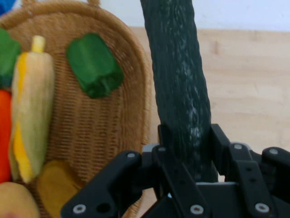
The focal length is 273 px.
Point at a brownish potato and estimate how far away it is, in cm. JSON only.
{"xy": [56, 189], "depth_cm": 35.2}
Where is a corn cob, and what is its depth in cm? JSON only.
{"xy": [32, 117], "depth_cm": 36.8}
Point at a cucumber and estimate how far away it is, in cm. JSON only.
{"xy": [179, 86], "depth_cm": 17.8}
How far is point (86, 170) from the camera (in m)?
0.400
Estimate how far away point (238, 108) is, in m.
0.428
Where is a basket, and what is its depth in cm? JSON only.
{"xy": [113, 132], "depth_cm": 41.4}
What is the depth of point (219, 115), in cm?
42.6
